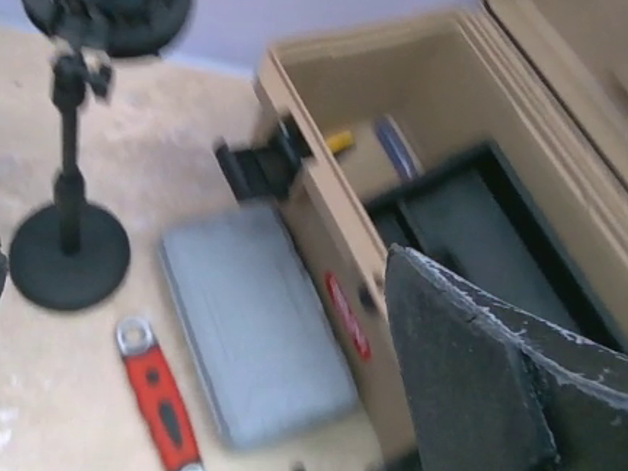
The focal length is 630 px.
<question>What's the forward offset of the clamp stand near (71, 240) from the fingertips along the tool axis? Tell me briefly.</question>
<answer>22.4 cm.</answer>
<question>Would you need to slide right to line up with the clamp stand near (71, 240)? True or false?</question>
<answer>false</answer>
